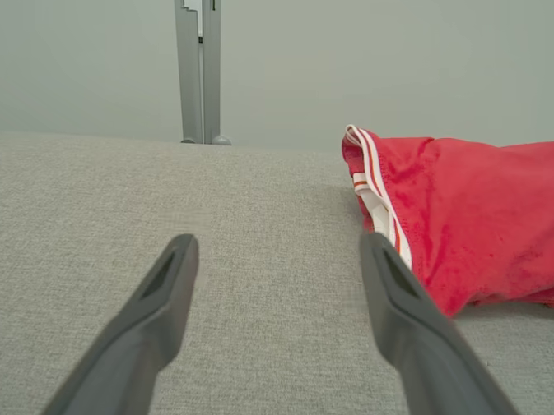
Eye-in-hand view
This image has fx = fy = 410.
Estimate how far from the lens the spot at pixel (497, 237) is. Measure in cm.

26.9

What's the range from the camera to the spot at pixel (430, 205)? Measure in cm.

28.5

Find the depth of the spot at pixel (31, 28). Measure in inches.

27.0

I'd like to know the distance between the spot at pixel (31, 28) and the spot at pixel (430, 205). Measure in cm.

73.8

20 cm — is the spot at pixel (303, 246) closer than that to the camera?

no

